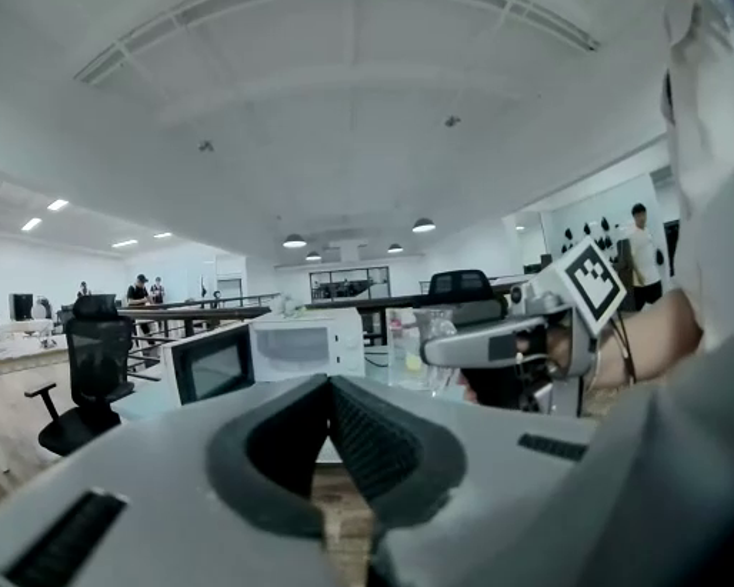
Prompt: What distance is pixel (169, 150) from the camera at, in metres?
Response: 1.784 metres.

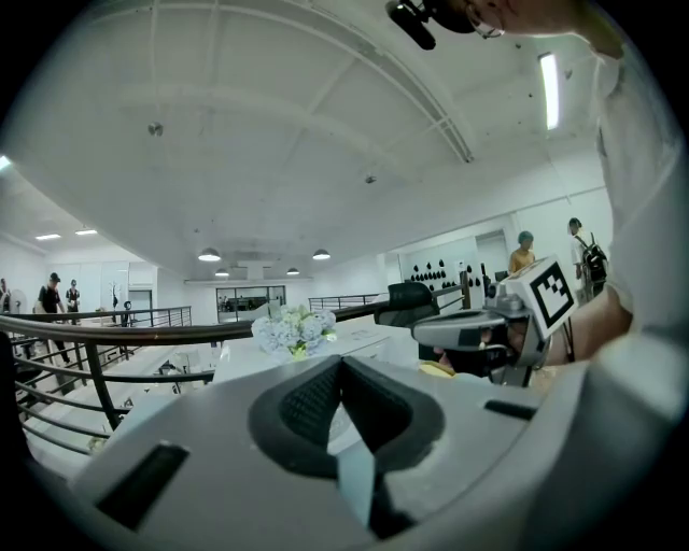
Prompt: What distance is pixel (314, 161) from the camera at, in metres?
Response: 2.571 metres.

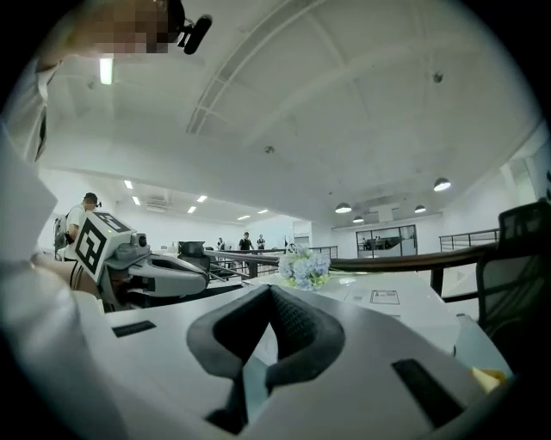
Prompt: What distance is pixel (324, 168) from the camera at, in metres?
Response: 3.480 metres.

